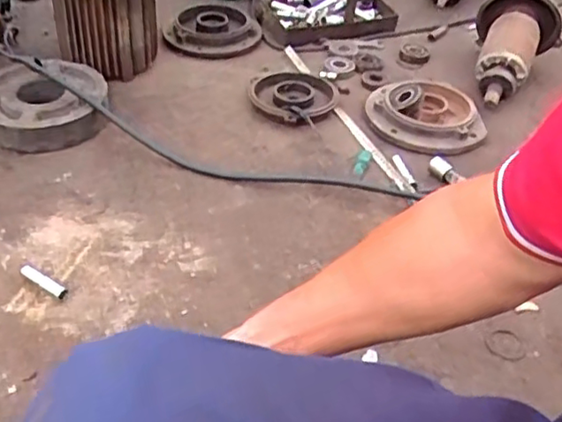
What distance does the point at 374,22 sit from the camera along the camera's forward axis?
1445 millimetres

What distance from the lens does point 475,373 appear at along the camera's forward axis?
34.08 inches

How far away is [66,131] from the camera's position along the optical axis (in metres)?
1.127

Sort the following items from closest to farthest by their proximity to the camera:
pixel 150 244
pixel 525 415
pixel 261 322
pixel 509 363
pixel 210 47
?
pixel 525 415
pixel 261 322
pixel 509 363
pixel 150 244
pixel 210 47

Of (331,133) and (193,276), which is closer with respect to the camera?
(193,276)

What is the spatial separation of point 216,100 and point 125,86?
0.688 ft

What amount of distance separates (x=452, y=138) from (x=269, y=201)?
36.9 cm

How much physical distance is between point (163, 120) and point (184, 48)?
21.7cm

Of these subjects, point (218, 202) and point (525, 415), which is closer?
point (525, 415)

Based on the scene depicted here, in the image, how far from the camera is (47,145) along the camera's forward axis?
1.126m

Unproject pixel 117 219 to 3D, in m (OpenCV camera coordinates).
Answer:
(-0.262, 0.014, 1.025)

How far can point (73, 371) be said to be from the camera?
0.988 feet

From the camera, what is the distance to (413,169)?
3.713ft

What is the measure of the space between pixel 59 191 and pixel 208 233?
0.276m

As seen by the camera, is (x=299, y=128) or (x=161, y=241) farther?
(x=299, y=128)

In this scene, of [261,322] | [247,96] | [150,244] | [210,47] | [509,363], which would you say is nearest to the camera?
[261,322]

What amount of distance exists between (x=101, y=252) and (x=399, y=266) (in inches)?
23.17

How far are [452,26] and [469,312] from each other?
115.5 cm

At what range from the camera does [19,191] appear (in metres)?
1.067

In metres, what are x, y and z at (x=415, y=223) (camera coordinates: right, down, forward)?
(0.101, 0.009, 0.496)

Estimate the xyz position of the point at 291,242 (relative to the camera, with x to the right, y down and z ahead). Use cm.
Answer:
(1.5, 4.8, 101.4)

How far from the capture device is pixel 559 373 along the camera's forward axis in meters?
0.869

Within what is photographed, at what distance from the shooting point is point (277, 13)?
143.0 cm
